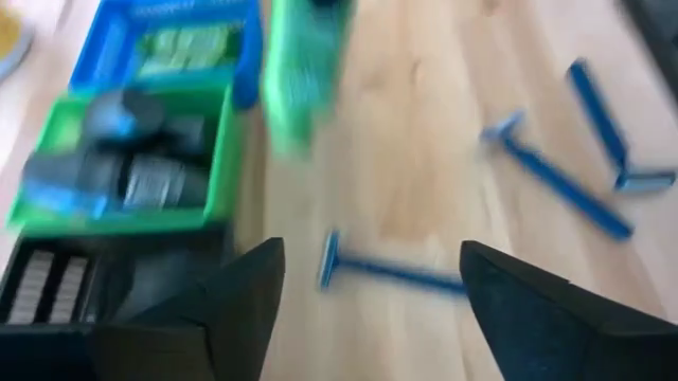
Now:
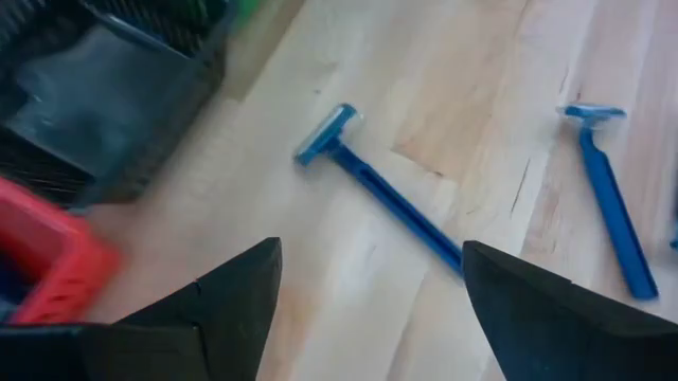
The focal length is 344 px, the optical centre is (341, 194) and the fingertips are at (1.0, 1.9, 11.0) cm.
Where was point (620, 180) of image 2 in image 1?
[556, 157]
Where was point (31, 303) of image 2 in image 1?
out of view
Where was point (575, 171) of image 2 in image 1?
[518, 171]
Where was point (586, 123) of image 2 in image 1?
[502, 137]
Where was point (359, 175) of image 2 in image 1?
[367, 270]
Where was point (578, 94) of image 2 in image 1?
[487, 115]
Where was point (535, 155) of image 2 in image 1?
[482, 177]
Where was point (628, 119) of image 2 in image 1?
[530, 111]
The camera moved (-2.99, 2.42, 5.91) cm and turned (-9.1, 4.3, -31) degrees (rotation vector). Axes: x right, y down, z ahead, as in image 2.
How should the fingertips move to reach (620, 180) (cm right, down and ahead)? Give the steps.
In image 1: (556, 157)
Lens distortion: small
With the camera's turn undone = (556, 157) rotated by (9.1, -4.3, 31) degrees = (526, 212)
Shift in x = 526 - 620 = -94 px
Pixels from centre = 526 - 341 = 185 px
Depth = (focal length * move right - pixels from centre * move ahead) / shift = (344 * (-2.99) - 185 * 5.91) / (-94) = (-1028.56 - 1093.35) / (-94) = -2121.91 / (-94) = 22.6 cm
Right of the camera ~ 18.5 cm
Down from the camera ~ -0.9 cm
Offset = (right, down, depth) - fingertips = (18.5, -0.9, 22.6) - (1.0, 1.9, 11.0) = (17.5, -2.8, 11.6) cm
If I closed now, would that point be between the fingertips? no
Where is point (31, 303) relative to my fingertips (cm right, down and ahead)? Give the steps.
In image 1: out of view, so can't triangulate
Estimated depth ~ 12.1 cm
Right of the camera ~ -11.1 cm
Down from the camera ~ 3.9 cm
Offset = (right, down, depth) - fingertips = (-11.1, 3.9, 12.1) - (1.0, 1.9, 11.0) = (-12.1, 2.0, 1.1) cm
If I closed now, would that point be between the fingertips? no
